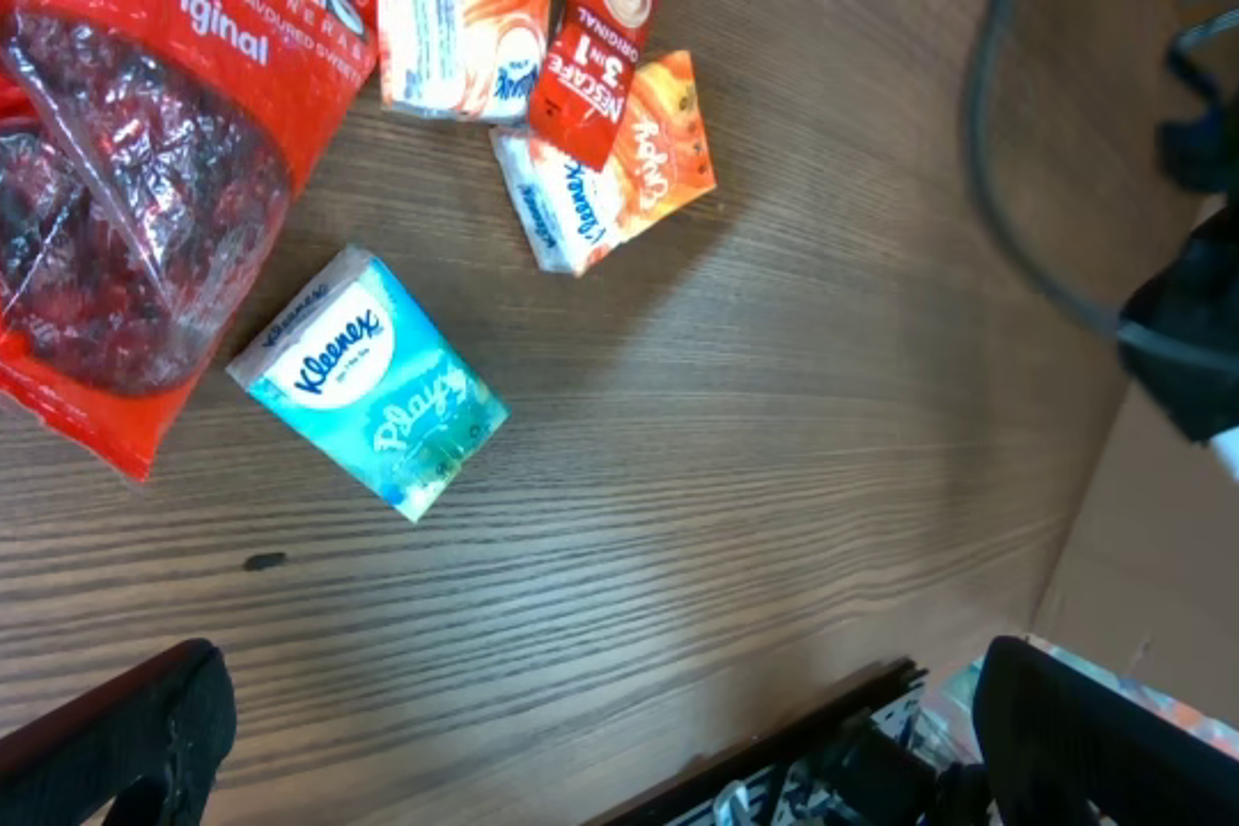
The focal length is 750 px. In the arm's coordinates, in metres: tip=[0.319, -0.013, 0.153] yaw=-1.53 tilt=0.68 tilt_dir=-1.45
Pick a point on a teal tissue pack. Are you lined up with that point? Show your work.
Teal tissue pack: at (352, 368)
Going straight down, the gripper lands at: (264, 373)
Error right in the image ≈ 0.022 m
Error up in the image ≈ -0.003 m
Image right, in the arm's axes = (cos(yaw), sin(yaw)) = (cos(-1.53), sin(-1.53)) = (0.041, -0.999)
Image up, in the arm's axes = (-sin(yaw), cos(yaw)) = (0.999, 0.041)
Move = error right × image right + error up × image up = 0.022 × (0.041, -0.999) + (-0.003) × (0.999, 0.041) = (-0.002, -0.022) m
New position = tip + move = (0.319, -0.013) + (-0.002, -0.022) = (0.317, -0.035) m
Length of the move = √((-0.002)² + (-0.022)²) = 0.022 m
Lined up (within 0.02 m)? 0.022 ≥ 0.02, so no
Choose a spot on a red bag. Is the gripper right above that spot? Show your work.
Red bag: at (102, 134)
Going straight down, the gripper lands at: (264, 373)
Error right in the image ≈ -0.027 m
Error up in the image ≈ 0.062 m
Image right, in the arm's axes = (cos(yaw), sin(yaw)) = (cos(-1.53), sin(-1.53)) = (0.041, -0.999)
Image up, in the arm's axes = (-sin(yaw), cos(yaw)) = (0.999, 0.041)
Move = error right × image right + error up × image up = -0.027 × (0.041, -0.999) + 0.062 × (0.999, 0.041) = (0.061, 0.030) m
New position = tip + move = (0.319, -0.013) + (0.061, 0.030) = (0.380, 0.017) m
Length of the move = √(0.061² + 0.030²) = 0.068 m
Lined up (within 0.02 m)? 0.068 ≥ 0.02, so no
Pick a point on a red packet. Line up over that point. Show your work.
Red packet: at (581, 95)
Going straight down, the gripper lands at: (264, 373)
Error right in the image ≈ 0.102 m
Error up in the image ≈ 0.069 m
Image right, in the arm's axes = (cos(yaw), sin(yaw)) = (cos(-1.53), sin(-1.53)) = (0.041, -0.999)
Image up, in the arm's axes = (-sin(yaw), cos(yaw)) = (0.999, 0.041)
Move = error right × image right + error up × image up = 0.102 × (0.041, -0.999) + 0.069 × (0.999, 0.041) = (0.073, -0.099) m
New position = tip + move = (0.319, -0.013) + (0.073, -0.099) = (0.392, -0.112) m
Length of the move = √(0.073² + (-0.099)²) = 0.123 m
Lined up to begin with (within 0.02 m)? 0.123 ≥ 0.02, so no
